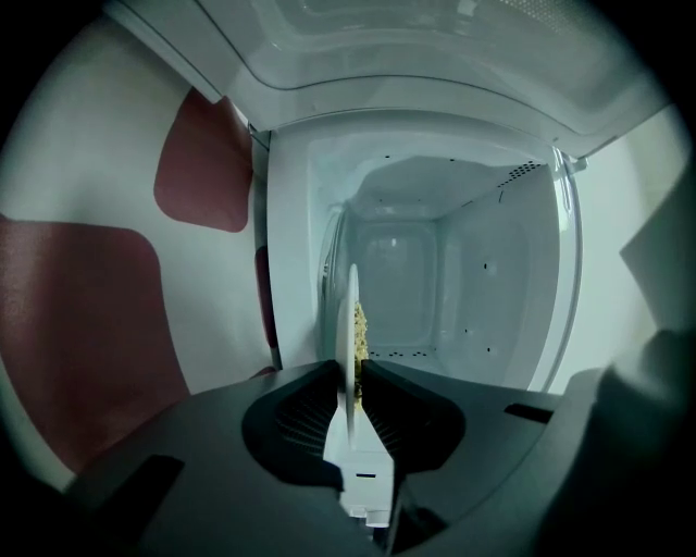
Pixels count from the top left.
measured distance the plate at (348, 326) to the point at (470, 280): 21.6 cm
the point at (399, 325) ↔ the point at (425, 250) distance: 16.8 cm
dist the point at (324, 139) to the point at (269, 234): 6.8 cm
